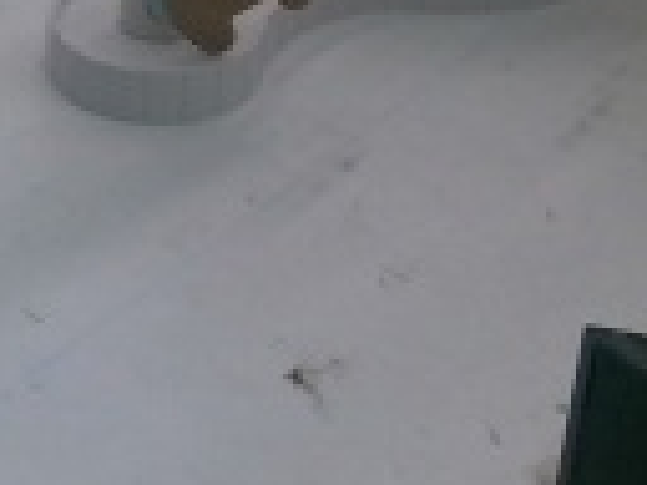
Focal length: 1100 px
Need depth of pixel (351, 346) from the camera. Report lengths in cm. 23.9 centimetres
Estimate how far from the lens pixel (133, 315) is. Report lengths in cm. 23.5 centimetres
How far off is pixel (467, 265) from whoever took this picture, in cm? 26.6 centimetres
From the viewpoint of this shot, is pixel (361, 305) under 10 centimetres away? No
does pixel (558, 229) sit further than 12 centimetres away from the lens Yes
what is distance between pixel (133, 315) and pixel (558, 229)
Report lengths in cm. 10.6 centimetres
